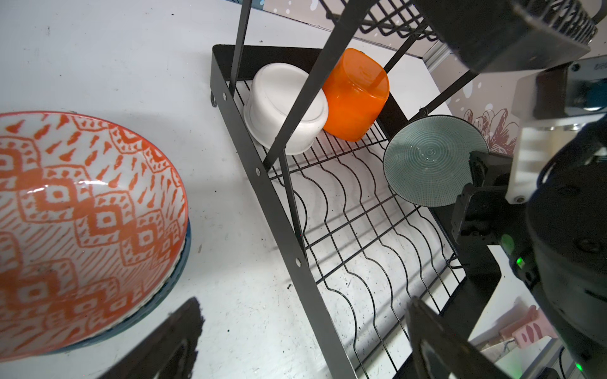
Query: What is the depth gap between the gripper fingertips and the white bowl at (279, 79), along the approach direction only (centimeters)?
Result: Approximately 22.7 cm.
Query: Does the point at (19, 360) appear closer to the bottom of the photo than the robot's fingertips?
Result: Yes.
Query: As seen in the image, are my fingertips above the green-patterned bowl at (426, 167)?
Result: No.
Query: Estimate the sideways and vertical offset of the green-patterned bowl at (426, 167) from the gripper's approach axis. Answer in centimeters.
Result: Right by 17.3 cm and down by 2.3 cm.
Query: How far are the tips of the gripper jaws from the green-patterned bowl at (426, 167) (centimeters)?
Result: Approximately 27.0 cm.
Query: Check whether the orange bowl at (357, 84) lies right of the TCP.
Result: Yes.
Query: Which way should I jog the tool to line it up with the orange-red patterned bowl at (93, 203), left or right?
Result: Left.
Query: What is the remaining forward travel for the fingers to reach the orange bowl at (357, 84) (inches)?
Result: Approximately 9.7 in.
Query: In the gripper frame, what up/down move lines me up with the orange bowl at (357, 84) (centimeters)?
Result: Up by 7.2 cm.
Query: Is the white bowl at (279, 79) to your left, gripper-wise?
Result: Yes.
